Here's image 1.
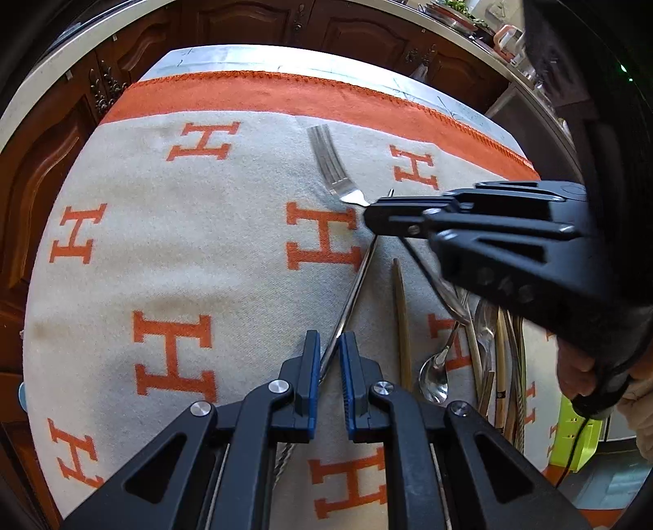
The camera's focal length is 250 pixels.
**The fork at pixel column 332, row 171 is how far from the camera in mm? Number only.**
167

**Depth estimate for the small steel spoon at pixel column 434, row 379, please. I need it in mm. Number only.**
131

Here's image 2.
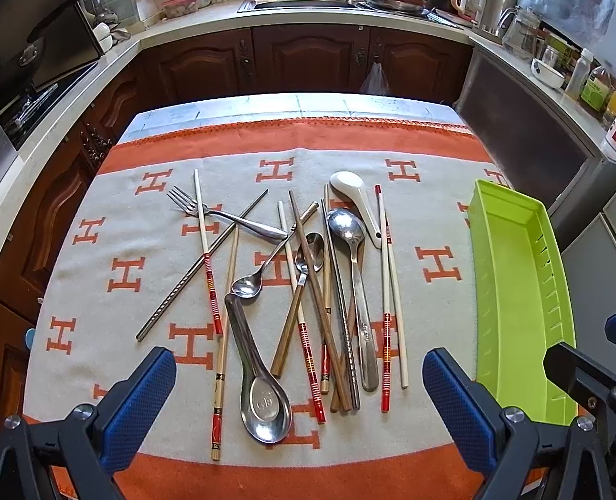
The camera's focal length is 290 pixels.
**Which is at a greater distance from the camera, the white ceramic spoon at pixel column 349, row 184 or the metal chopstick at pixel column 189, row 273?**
white ceramic spoon

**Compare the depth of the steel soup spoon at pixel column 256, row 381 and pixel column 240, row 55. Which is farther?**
pixel column 240, row 55

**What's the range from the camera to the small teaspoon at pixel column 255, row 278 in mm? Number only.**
280

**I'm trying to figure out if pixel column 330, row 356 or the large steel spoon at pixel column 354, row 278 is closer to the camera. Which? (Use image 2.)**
pixel column 330, row 356

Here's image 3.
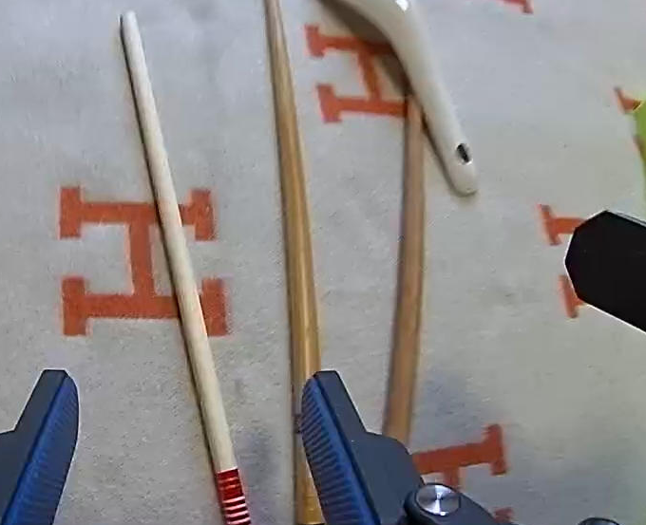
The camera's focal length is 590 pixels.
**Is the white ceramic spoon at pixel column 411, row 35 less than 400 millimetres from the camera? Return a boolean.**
true

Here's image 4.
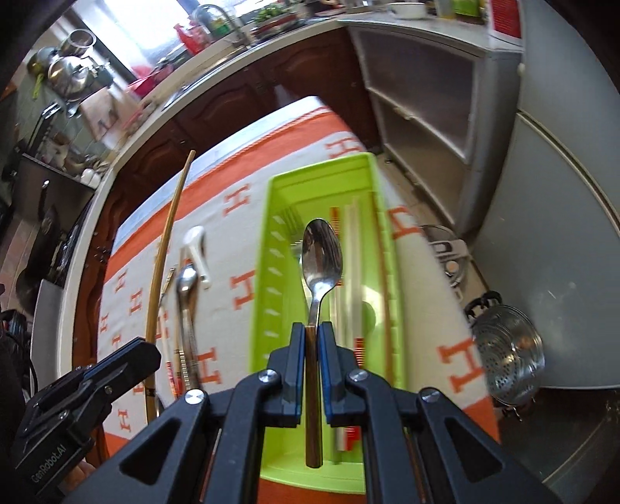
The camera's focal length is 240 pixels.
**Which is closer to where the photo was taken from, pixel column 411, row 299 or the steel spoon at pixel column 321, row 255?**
steel spoon at pixel column 321, row 255

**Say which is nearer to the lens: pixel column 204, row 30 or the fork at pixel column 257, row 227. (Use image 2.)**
fork at pixel column 257, row 227

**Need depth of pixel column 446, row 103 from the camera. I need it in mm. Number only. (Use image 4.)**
402

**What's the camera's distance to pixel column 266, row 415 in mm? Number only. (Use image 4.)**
64

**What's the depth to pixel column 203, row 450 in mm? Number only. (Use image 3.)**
147

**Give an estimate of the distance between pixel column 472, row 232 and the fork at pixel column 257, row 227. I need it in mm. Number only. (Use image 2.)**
256

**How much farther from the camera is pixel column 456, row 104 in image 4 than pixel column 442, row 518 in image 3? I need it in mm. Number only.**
290

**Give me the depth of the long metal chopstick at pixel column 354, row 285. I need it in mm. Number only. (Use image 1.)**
143

